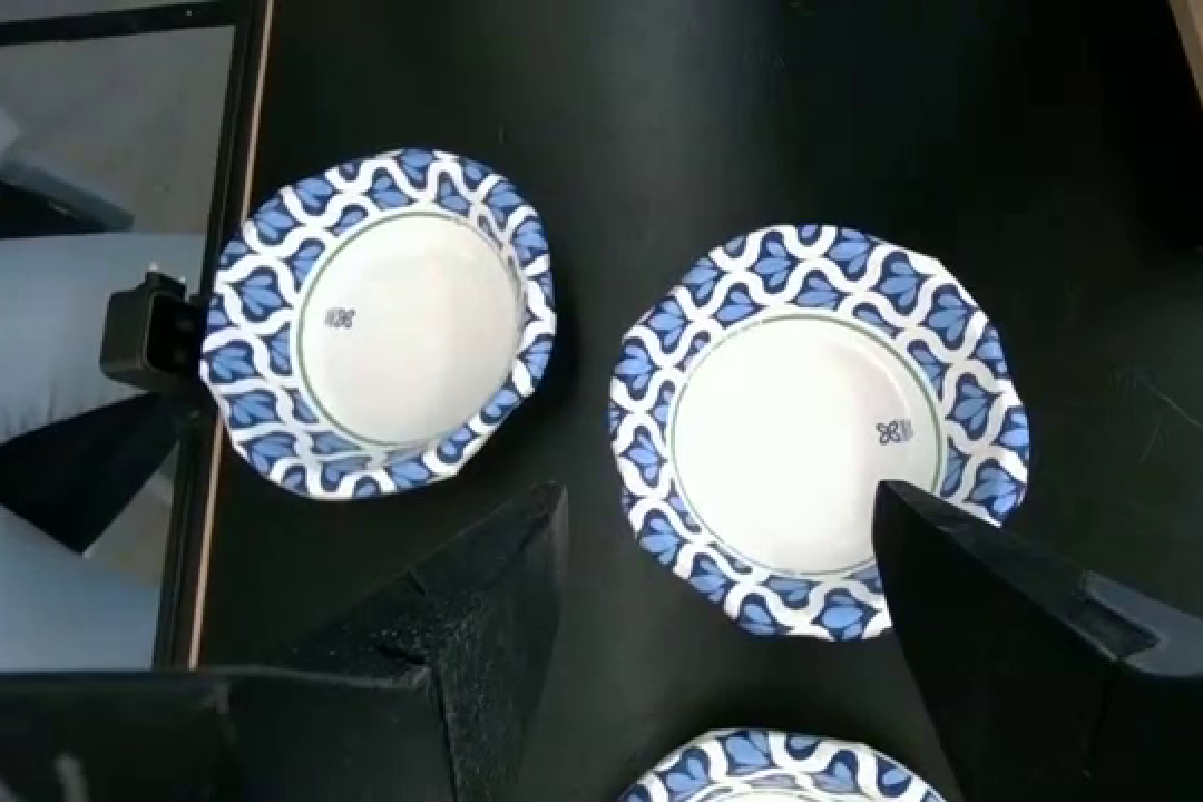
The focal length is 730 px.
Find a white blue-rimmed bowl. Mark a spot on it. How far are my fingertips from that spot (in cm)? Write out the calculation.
Where the fingertips would meet: at (741, 520), depth: about 10.9 cm
White blue-rimmed bowl: at (377, 344), depth: about 39.9 cm
Ahead = object depth - fingertip depth = 39.9 - 10.9 = 29.0 cm
Right of the fingertips: about -17.2 cm
Down from the fingertips: about -4.8 cm
Distance = sqrt(ahead^2 + right^2 + down^2) = sqrt(29.0^2 + (-17.2)^2 + (-4.8)^2) = 34.1 cm
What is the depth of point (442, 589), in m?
0.072
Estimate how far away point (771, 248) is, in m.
0.346
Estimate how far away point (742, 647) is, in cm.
34.4
